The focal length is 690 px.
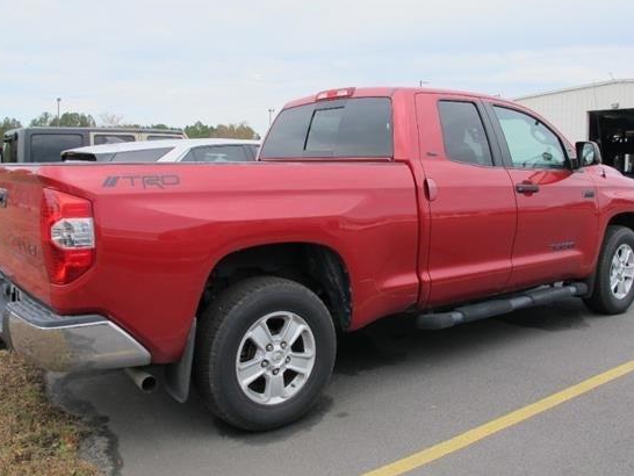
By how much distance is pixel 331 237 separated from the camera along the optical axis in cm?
402

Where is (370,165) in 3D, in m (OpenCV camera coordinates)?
(0.33, -0.45, 4.28)

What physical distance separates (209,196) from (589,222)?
364 centimetres

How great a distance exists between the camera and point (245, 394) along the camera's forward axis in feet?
12.3

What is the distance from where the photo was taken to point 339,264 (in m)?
4.20

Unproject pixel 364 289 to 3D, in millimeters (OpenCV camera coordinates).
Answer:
(288, 316, 4242)

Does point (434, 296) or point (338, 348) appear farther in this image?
point (338, 348)

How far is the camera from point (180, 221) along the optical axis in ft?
11.2

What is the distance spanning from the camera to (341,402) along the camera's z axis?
4.39 meters

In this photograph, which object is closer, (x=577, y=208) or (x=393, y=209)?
(x=393, y=209)

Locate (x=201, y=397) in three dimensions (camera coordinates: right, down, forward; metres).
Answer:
(-0.64, 0.88, 3.83)

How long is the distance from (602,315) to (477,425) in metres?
2.96

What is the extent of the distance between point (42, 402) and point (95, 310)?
147 cm

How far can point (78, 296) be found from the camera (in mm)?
3275

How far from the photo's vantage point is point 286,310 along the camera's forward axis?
3.86 metres

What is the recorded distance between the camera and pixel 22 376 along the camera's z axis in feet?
15.9

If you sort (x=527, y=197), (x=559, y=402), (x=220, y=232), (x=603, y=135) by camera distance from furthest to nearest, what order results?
1. (x=603, y=135)
2. (x=527, y=197)
3. (x=559, y=402)
4. (x=220, y=232)

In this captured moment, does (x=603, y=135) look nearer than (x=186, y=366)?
No

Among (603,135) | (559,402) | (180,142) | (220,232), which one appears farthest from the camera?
(603,135)

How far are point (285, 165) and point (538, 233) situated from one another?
7.84 feet

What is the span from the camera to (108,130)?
40.0ft

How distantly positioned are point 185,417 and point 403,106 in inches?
96.2

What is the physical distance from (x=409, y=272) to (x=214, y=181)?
1.52 m
